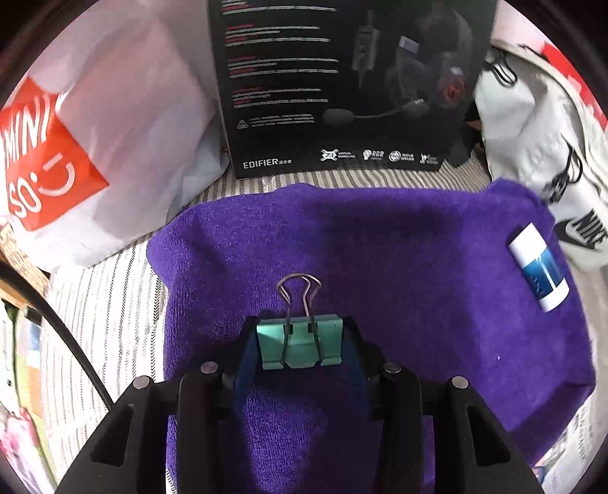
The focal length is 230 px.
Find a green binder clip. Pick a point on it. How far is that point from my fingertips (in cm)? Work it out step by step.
Where the fingertips would meet: pixel (299, 324), depth ≈ 13.1 cm
Green binder clip: pixel (292, 342), depth ≈ 10.7 cm
Ahead = object depth - fingertip depth = 10.7 - 13.1 = -2.4 cm
Right of the fingertips ≈ -0.3 cm
Down from the fingertips ≈ 0.2 cm
Total distance = √(ahead² + right² + down²) = √((-2.4)² + (-0.3)² + 0.2²) = 2.4 cm
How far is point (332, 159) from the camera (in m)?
0.185
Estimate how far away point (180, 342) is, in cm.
9.4
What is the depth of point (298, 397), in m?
0.106
